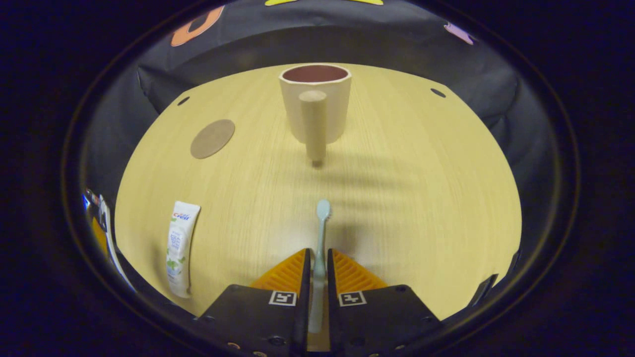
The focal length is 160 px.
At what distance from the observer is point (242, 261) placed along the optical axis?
0.142 metres

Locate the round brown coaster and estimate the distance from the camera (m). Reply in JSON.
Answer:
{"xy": [212, 138], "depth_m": 0.223}

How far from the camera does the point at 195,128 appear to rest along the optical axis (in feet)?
0.798

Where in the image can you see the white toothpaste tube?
(178, 248)

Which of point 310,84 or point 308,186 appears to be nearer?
point 310,84

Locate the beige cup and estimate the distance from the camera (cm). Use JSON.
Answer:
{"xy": [316, 104], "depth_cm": 10.8}

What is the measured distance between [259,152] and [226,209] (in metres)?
0.097

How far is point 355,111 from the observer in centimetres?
24.3

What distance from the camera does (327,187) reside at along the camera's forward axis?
18.0 cm

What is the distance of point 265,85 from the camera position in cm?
30.7

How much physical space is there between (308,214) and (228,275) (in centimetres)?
12.9

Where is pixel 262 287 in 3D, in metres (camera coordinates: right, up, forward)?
(-0.036, -0.075, 0.075)

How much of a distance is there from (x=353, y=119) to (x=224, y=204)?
0.768 ft

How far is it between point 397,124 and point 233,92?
0.391 m

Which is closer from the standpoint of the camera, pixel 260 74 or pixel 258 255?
pixel 258 255

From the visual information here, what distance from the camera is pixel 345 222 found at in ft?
0.528

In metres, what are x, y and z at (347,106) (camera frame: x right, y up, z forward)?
(0.034, 0.104, 0.170)

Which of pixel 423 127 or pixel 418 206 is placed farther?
pixel 423 127

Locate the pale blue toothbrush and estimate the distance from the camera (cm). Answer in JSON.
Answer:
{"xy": [323, 218], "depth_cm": 16.0}

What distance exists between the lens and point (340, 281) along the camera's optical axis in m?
0.086

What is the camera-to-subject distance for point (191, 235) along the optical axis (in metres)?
0.149
